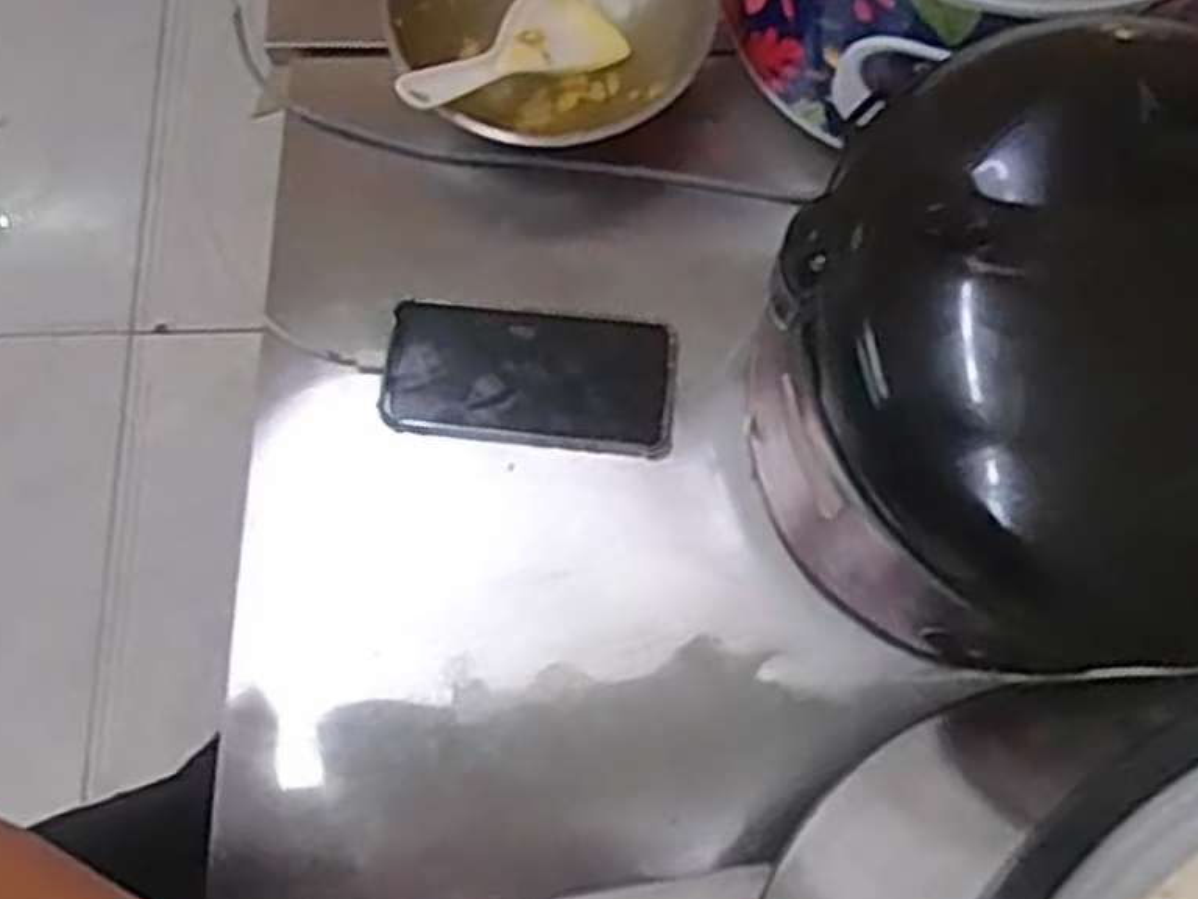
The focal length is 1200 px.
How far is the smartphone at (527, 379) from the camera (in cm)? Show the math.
Edge pixels: (383, 365), (673, 392)
Actual size across the view ~ 17.0 cm
Size in the image = sqrt((673 - 383)**2 + (392 - 365)**2) = 291 px
Distance = focal length * actual size / size in the image = 1200 * 17.0 / 291 = 70.1 cm
